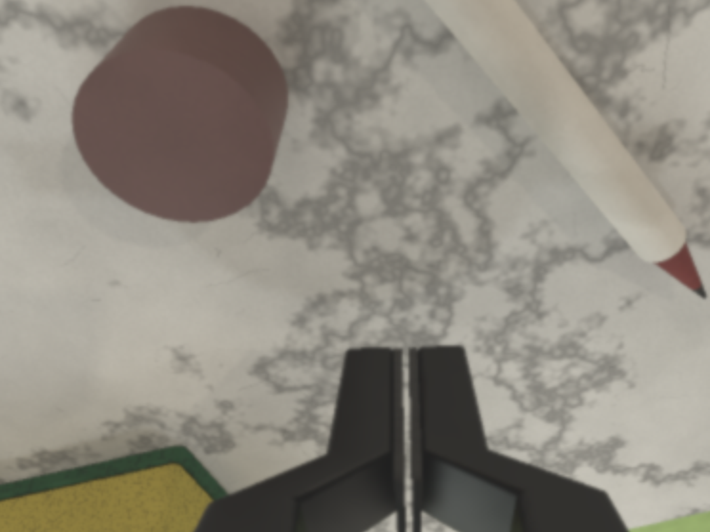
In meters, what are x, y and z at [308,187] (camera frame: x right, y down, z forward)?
(-0.010, -0.018, 0.144)

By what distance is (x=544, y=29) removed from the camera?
0.119 meters

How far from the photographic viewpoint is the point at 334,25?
12.1 centimetres

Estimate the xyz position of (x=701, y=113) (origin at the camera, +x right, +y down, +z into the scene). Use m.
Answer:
(0.073, -0.032, 0.128)

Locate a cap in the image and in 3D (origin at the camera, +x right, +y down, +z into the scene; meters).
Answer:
[184,115], at (-0.028, -0.026, 0.110)

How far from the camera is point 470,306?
0.166 m

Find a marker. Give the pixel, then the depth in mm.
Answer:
(527,73), 112 mm

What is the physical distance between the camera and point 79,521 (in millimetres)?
198

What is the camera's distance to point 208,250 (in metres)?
0.157

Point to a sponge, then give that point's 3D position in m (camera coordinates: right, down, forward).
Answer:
(46, 529), at (-0.090, 0.077, 0.200)

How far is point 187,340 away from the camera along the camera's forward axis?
0.583 ft

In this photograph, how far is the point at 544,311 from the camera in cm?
16.6

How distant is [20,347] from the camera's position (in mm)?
181
